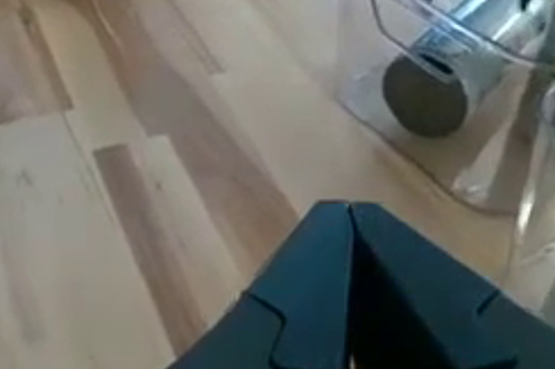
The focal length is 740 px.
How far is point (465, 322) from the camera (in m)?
0.07
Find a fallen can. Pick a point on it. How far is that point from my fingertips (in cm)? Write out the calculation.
Where the fingertips would meet: at (359, 230), depth: about 10.9 cm
Fallen can: at (440, 84), depth: about 39.4 cm
Ahead = object depth - fingertip depth = 39.4 - 10.9 = 28.5 cm
Right of the fingertips: about 7.1 cm
Down from the fingertips: about -2.9 cm
Distance = sqrt(ahead^2 + right^2 + down^2) = sqrt(28.5^2 + 7.1^2 + (-2.9)^2) = 29.5 cm
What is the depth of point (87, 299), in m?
0.34
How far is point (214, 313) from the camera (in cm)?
33.7
